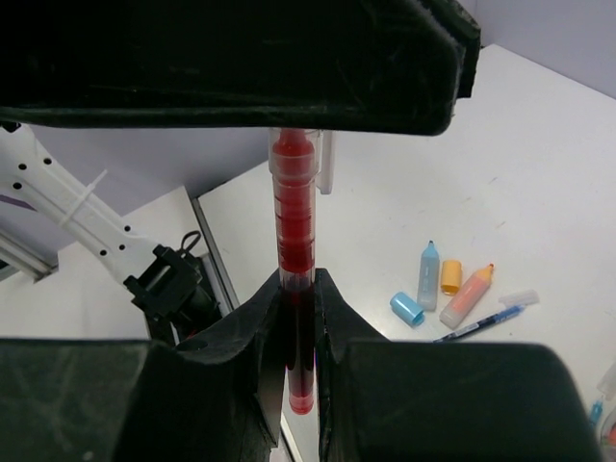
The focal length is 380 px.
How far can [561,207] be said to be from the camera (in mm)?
523

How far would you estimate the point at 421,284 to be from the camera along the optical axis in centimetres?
49.6

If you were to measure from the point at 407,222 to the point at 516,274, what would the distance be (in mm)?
164

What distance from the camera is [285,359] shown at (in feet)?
0.423

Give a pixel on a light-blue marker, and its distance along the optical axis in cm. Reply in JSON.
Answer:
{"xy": [428, 274], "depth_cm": 49.9}

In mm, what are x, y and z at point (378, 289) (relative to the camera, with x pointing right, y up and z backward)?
(85, -83, -516)

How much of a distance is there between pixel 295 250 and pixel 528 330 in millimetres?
439

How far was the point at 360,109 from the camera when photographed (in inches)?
2.37

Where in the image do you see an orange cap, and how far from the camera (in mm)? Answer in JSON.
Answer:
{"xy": [450, 276], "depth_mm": 484}

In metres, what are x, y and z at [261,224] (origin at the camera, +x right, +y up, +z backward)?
(-0.093, 0.006, -0.640)

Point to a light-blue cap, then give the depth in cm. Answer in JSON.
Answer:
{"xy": [406, 308], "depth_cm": 47.2}

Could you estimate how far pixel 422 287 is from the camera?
19.41 inches

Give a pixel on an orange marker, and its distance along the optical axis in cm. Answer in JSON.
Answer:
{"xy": [465, 296], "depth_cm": 46.9}

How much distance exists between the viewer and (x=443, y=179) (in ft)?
1.982

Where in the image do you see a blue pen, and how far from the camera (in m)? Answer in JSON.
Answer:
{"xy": [481, 322], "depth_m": 0.450}

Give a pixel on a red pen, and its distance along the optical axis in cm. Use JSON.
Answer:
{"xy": [294, 221], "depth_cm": 9.3}

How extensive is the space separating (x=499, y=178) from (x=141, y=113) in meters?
0.604

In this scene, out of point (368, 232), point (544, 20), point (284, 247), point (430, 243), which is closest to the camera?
point (284, 247)

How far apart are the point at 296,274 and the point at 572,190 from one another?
573mm

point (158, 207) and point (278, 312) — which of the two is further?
point (158, 207)

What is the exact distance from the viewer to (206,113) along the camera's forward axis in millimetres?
64

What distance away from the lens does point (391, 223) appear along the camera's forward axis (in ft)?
1.891

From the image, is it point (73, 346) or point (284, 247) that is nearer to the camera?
point (73, 346)
